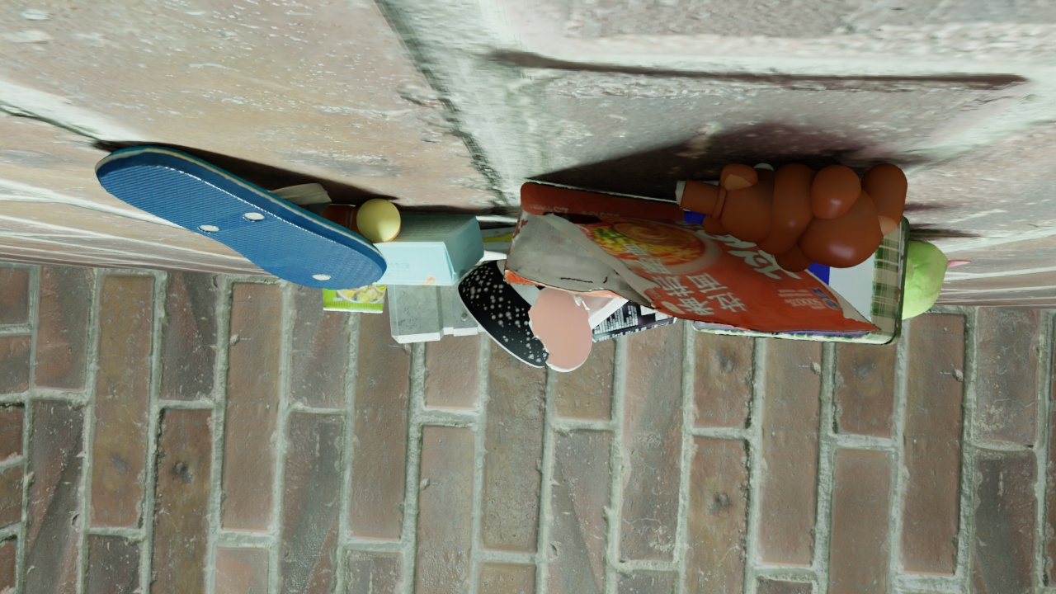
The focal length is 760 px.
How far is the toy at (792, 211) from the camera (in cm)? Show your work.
Edges: (679, 206), (904, 206)
True size across the view ≈ 14.0 cm
Size in pixels = 904 − 679 = 225 px
Distance = focal length × true size ÷ size in pixels = 760 × 14.0 ÷ 225 = 47.3 cm
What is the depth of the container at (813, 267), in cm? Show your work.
Edges: (683, 213), (829, 276)
True size across the view ≈ 13.7 cm
Size in pixels = √((829 − 683)² + (276 − 213)²) = 159 px
Distance = focal length × true size ÷ size in pixels = 760 × 13.7 ÷ 159 = 65.5 cm
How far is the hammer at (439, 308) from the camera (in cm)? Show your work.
Edges: (390, 333), (481, 326)
True size across the view ≈ 11.9 cm
Size in pixels = √((481 − 390)² + (333 − 326)²) = 91 px
Distance = focal length × true size ÷ size in pixels = 760 × 11.9 ÷ 91 = 99.4 cm
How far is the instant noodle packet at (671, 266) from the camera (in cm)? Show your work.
Edges: (513, 245), (879, 328)
True size across the view ≈ 26.1 cm
Size in pixels = √((879 − 513)² + (328 − 245)²) = 375 px
Distance = focal length × true size ÷ size in pixels = 760 × 26.1 ÷ 375 = 52.9 cm
